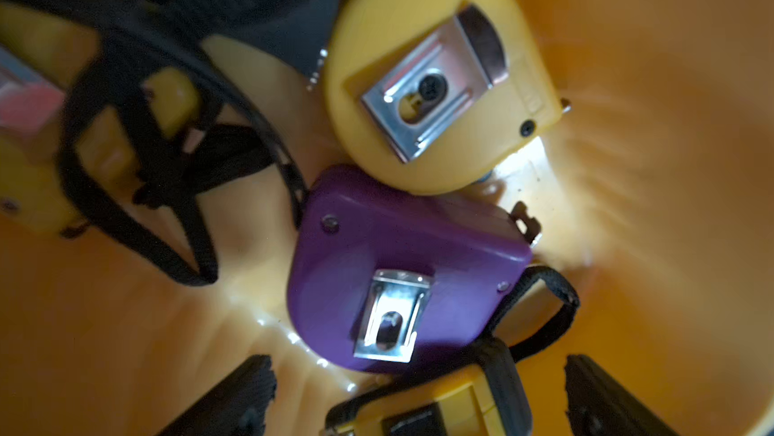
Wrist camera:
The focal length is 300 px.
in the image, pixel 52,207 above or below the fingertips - above
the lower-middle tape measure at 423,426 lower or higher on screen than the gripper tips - lower
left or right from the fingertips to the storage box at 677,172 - right
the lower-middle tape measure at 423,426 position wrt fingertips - 3 mm right / 15 mm down / 7 mm back
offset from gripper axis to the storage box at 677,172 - 68 mm right / 59 mm up
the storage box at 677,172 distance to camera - 77 mm
